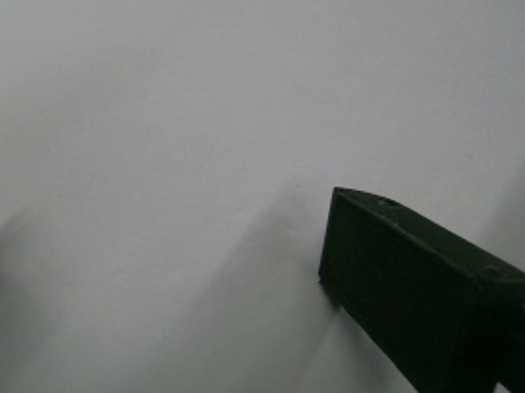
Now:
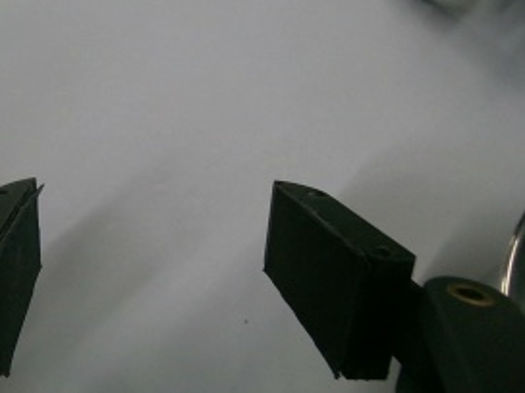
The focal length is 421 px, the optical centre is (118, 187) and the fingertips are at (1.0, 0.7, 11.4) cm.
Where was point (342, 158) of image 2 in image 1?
[487, 158]
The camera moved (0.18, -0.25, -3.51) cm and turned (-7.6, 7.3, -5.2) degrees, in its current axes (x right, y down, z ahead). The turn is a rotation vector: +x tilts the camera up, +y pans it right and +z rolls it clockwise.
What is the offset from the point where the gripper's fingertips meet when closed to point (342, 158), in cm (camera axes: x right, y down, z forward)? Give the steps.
Match in image 1: (487, 158)
Lens distortion: small
Without the rotation = (487, 158) rotated by (7.6, -7.3, 5.2) degrees = (408, 135)
Shift in x = 408 - 342 = 66 px
Pixels from centre = 408 - 118 = 290 px
Depth = (focal length * move right - pixels from centre * move ahead) / shift = (421 * 0.18 - 290 * (-3.51)) / 66 = (75.78 - (-1017.9)) / 66 = 1093.68 / 66 = 16.6 cm
Right of the camera = (x - centre x) * depth / focal length = (342 - 118) * 16.6 / 421 = 8.8 cm
Down from the camera = (y - centre y) * depth / focal length = (158 - 187) * 16.6 / 421 = -1.1 cm
From the fingertips = (right, down, depth) - fingertips = (8.8, -1.1, 16.6) - (1.0, 0.7, 11.4) = (7.8, -1.8, 5.2) cm
If I closed now, would that point be between the fingertips? no
